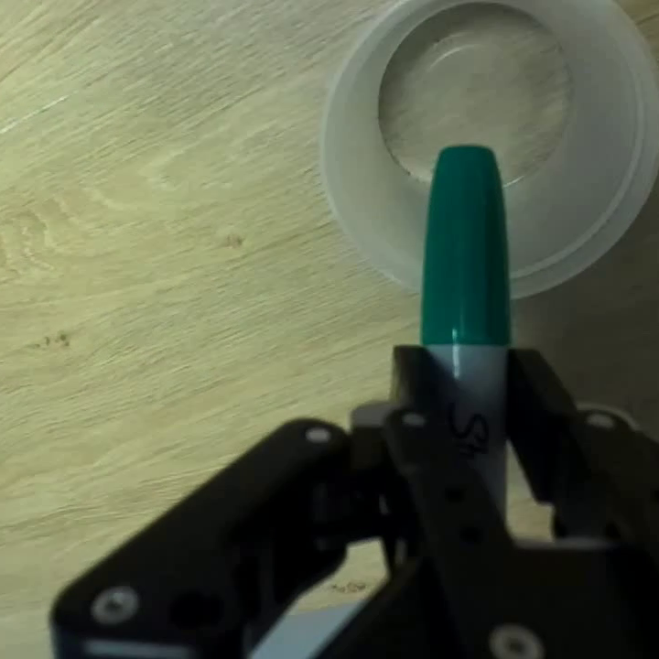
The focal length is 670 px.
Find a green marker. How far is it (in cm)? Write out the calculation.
Position in the image: (463, 277)
Opposite edges: (421, 328), (509, 328)
Apparent size = 509 − 421 = 88 px
Real size ≈ 2.1 cm
Depth = focal length × real size / apparent size = 670 × 2.1 / 88 = 16.0 cm
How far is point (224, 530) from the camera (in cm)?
9.5
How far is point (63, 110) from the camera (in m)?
0.32
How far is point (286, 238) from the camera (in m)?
0.34
